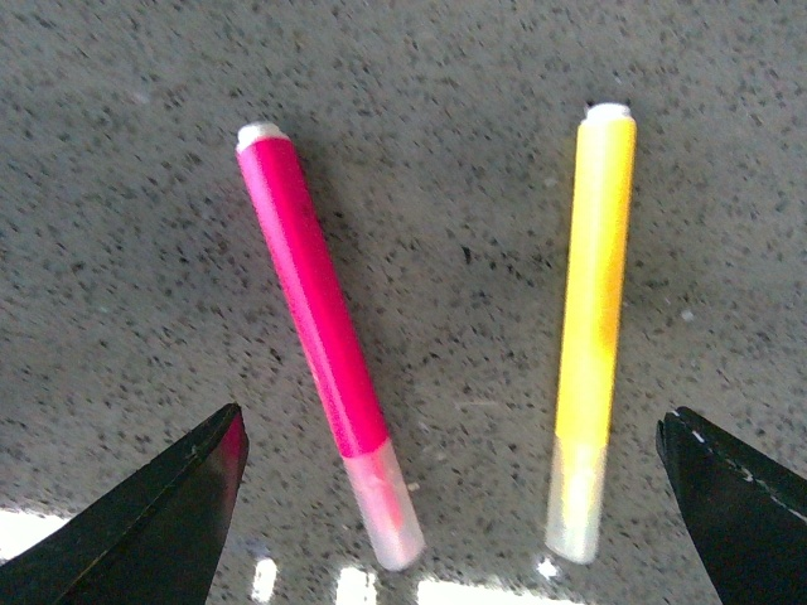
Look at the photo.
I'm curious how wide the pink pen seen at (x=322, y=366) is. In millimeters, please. Around 15 mm, I'd say.
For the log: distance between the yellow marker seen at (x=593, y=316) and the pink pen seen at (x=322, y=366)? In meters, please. Approximately 0.076 m.
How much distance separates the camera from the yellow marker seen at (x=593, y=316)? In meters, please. It's roughly 0.135 m from the lens.
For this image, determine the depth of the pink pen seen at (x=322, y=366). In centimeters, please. Around 14.1 cm.
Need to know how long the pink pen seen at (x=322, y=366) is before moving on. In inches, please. I'd put the pink pen seen at (x=322, y=366) at 5.4 in.
